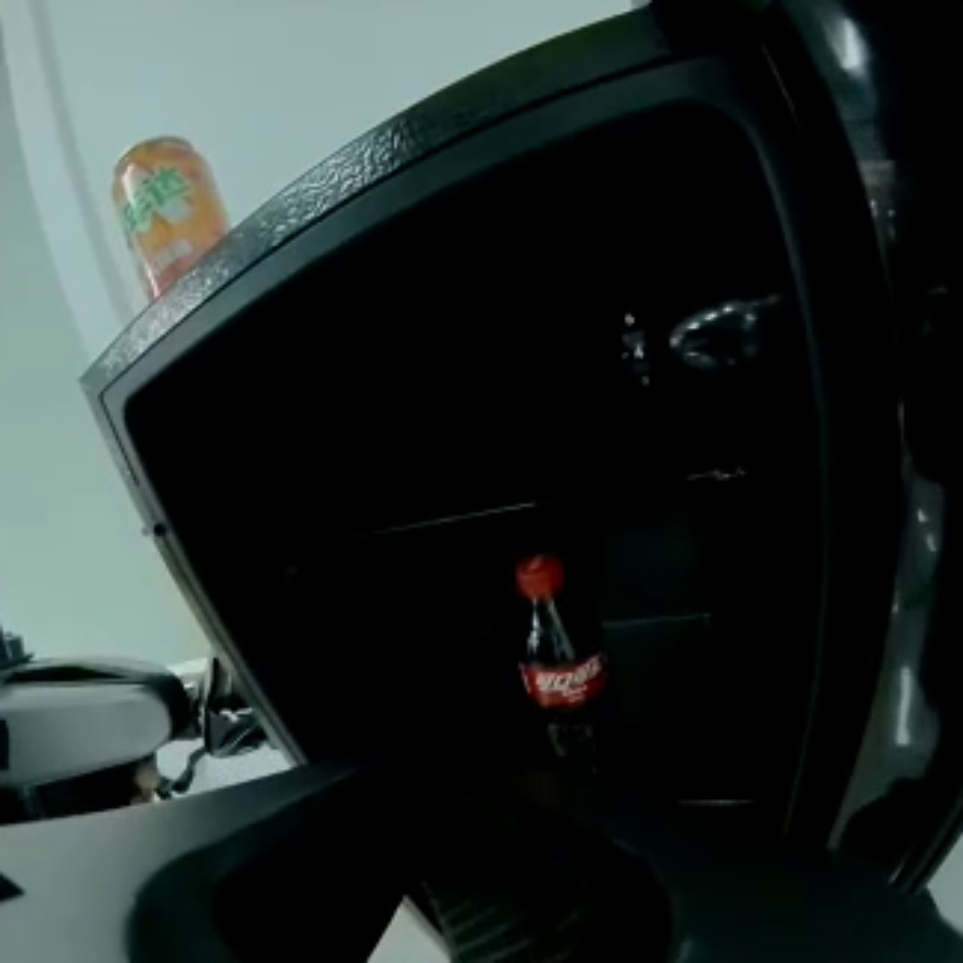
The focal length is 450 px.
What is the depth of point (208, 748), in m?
0.910
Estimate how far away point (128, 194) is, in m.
0.199
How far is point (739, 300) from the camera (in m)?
0.127
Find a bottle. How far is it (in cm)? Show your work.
Location: (561, 668)
Edges: (522, 666), (604, 661)
Apparent size = √((604 − 522)² + (666 − 661)²) = 82 px
Physical size ≈ 5.5 cm
Depth = focal length × physical size ÷ apparent size = 450 × 5.5 ÷ 82 = 30.2 cm
